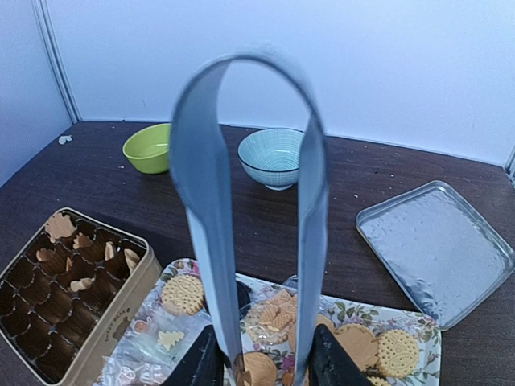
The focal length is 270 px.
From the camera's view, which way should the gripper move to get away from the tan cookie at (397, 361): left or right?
left
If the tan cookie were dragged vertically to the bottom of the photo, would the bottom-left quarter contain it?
no
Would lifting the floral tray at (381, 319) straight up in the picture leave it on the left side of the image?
no
